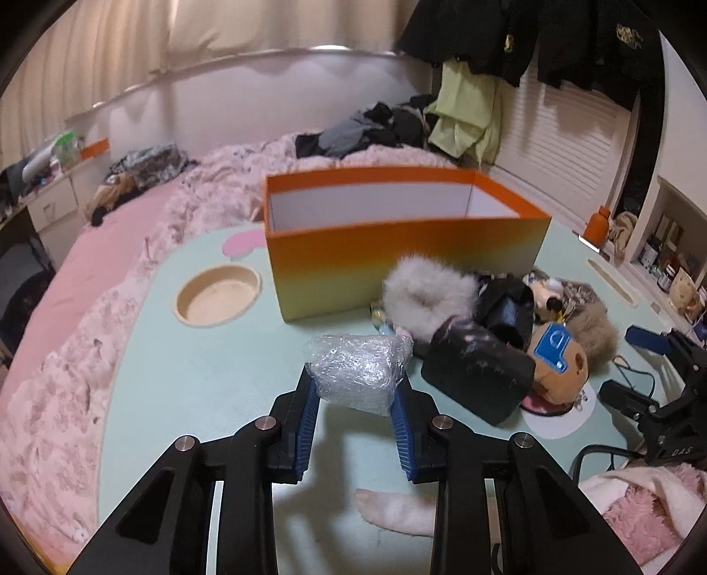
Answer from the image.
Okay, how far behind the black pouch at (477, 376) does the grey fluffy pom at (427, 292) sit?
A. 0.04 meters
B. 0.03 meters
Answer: B
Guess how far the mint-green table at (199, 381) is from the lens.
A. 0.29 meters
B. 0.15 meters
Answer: B
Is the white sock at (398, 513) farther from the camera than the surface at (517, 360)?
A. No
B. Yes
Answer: A
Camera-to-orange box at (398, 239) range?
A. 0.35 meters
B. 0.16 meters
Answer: B
